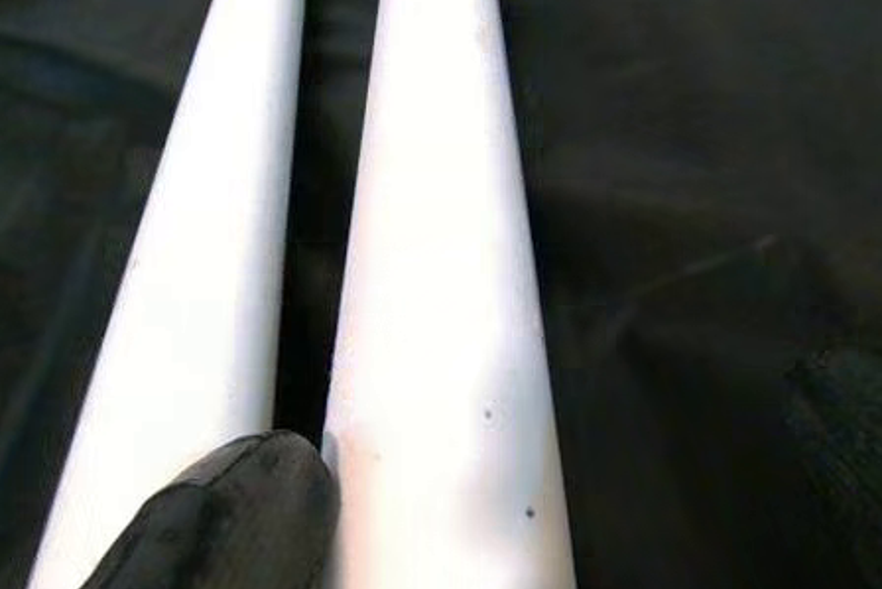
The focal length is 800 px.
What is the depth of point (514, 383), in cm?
12.4
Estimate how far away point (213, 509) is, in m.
0.074
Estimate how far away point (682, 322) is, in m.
0.146
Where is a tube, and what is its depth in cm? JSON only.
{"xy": [186, 367], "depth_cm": 13.5}
